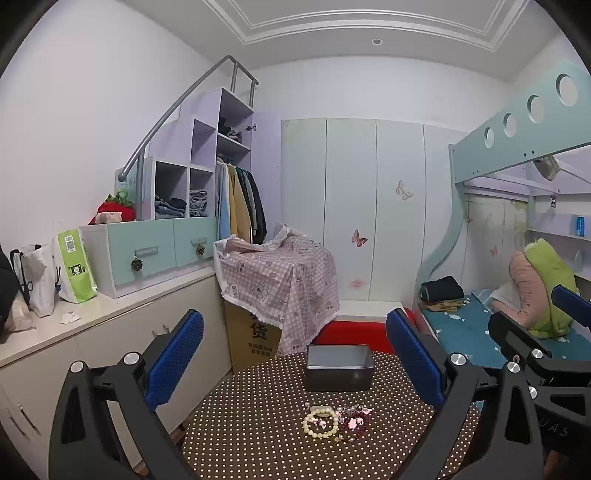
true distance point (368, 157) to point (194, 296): 1.54 meters
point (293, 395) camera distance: 0.41 meters
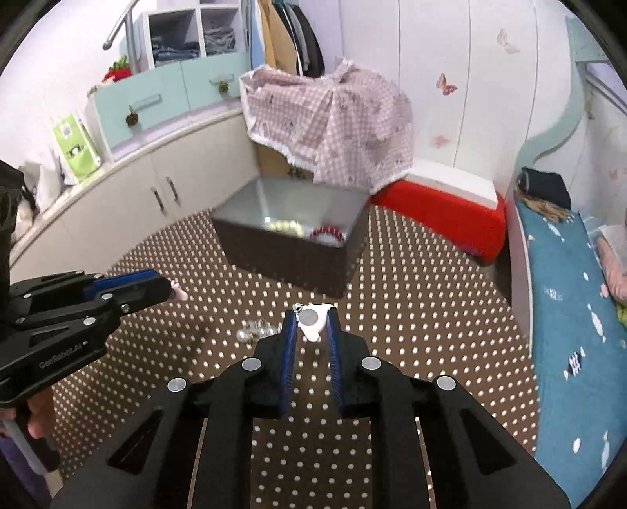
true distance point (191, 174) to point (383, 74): 1.19 meters
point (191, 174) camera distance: 0.83 meters
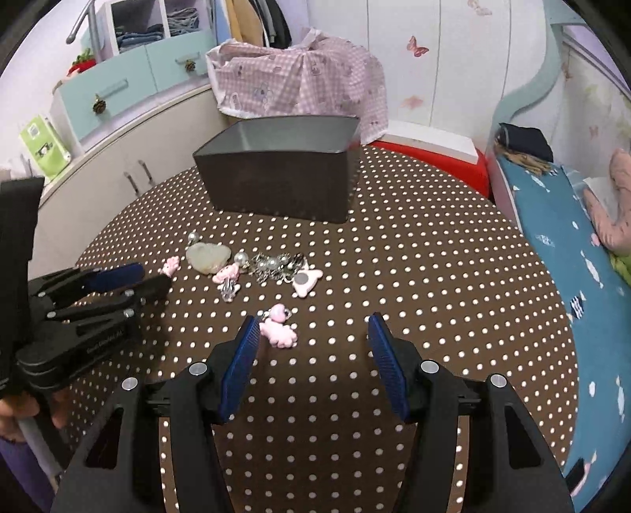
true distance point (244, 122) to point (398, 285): 0.24 meters
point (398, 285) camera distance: 0.17 meters
